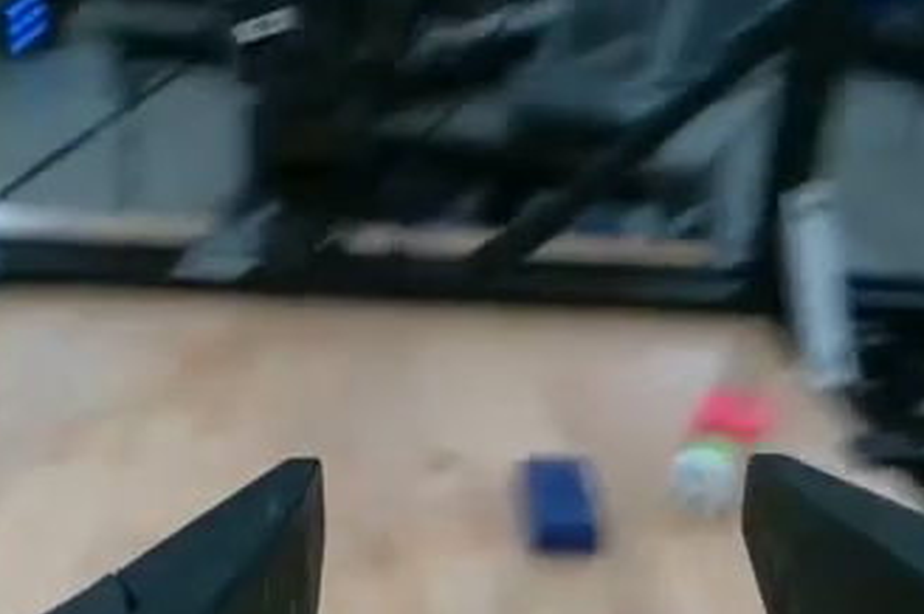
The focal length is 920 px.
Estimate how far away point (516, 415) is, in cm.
54.4
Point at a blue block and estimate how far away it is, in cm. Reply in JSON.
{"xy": [559, 502], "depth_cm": 43.4}
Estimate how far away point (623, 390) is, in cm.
58.3
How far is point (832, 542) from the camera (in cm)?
8.5
